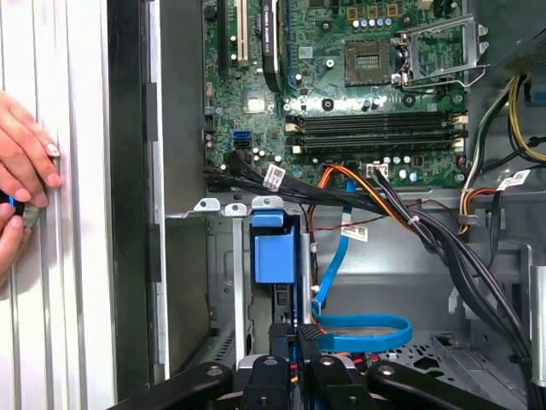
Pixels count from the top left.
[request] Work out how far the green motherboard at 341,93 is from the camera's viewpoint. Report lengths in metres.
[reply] Somewhere near 0.322 metres.
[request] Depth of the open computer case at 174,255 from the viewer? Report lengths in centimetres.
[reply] 25.3 centimetres.
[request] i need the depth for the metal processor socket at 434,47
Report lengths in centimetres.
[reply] About 31.1 centimetres.
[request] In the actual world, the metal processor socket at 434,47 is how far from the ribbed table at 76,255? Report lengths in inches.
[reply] I'd say 16.7 inches.
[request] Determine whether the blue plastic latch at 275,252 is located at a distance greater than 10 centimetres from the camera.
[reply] Yes.
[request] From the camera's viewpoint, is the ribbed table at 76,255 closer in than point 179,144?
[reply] No.
